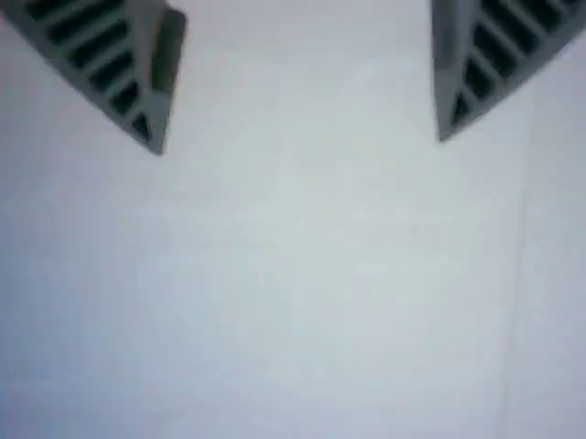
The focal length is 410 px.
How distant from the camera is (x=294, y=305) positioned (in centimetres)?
26.2

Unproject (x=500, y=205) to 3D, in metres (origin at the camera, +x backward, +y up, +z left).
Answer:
(-0.288, 0.010, -0.144)

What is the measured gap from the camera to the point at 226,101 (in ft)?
1.190

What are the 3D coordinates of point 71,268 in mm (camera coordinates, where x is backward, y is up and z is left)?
(-292, -34, 155)

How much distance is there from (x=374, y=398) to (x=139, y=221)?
202mm

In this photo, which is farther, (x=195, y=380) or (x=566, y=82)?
(x=566, y=82)

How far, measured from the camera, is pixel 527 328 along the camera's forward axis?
24.2cm

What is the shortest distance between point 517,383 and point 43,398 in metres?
0.272

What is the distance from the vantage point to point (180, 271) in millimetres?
283

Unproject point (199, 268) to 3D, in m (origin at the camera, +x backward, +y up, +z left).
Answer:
(-0.283, -0.033, 0.064)

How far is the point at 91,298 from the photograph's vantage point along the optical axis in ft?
0.911

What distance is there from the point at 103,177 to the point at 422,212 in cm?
24.7

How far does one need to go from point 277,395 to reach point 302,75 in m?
0.264

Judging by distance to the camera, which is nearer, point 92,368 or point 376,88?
point 92,368

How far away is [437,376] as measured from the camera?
233 mm

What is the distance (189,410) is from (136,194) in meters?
0.166

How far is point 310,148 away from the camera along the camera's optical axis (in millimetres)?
332

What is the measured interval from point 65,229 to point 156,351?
0.412ft

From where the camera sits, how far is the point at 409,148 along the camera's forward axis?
0.323 m

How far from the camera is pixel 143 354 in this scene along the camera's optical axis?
0.254 metres
